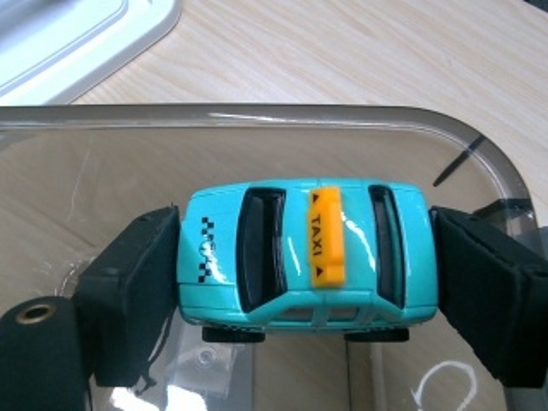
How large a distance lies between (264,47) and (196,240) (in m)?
0.257

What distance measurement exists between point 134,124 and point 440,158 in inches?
4.20

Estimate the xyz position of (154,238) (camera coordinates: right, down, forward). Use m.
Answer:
(-0.025, 0.007, 0.078)

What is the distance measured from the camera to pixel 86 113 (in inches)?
5.09

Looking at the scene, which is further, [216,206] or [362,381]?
[362,381]

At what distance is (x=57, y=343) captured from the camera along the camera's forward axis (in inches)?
2.19

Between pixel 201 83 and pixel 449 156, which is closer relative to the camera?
pixel 449 156

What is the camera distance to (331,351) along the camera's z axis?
0.218 metres

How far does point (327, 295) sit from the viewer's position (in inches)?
3.04

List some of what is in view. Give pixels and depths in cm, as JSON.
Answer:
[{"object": "teal toy taxi", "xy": [303, 252], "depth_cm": 8.0}]

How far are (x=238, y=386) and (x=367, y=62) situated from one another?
0.252 meters

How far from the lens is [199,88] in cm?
28.9

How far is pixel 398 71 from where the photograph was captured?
0.294 meters

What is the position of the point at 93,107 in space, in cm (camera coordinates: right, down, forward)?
(-6.3, -3.4, 12.8)

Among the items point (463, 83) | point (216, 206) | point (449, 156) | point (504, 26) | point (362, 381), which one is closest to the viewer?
point (216, 206)

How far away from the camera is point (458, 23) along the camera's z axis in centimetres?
31.2

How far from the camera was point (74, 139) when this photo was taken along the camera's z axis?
136mm

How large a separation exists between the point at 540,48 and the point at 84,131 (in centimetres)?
34.6
